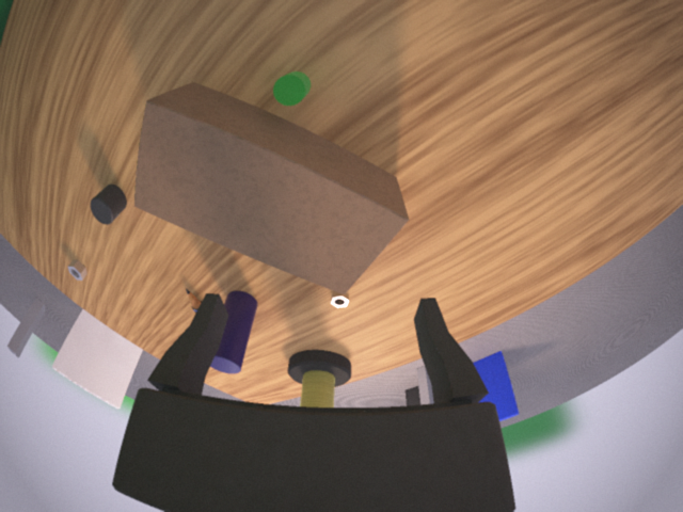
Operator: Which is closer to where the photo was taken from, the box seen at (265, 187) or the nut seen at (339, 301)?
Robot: the box
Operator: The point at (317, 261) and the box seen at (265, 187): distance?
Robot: 58 millimetres
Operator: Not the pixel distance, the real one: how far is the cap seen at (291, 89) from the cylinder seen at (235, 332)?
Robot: 210 millimetres
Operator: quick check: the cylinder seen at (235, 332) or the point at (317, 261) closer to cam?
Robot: the point at (317, 261)
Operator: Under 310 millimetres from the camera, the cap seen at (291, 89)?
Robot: yes
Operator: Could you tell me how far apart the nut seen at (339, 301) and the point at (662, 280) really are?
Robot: 2504 millimetres
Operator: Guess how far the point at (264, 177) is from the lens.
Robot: 139 millimetres
